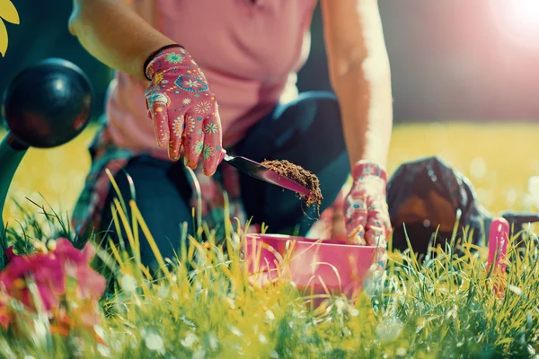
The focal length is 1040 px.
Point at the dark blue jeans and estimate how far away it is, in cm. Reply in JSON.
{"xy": [260, 199], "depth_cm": 181.6}
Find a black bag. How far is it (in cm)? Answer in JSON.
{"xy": [433, 205], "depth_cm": 192.4}
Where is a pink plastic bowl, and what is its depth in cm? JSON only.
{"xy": [308, 263], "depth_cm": 141.3}
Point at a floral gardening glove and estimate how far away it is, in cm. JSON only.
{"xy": [183, 109], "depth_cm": 147.9}
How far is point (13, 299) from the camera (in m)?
1.317
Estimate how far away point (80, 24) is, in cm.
171.6
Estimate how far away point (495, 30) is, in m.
1.946
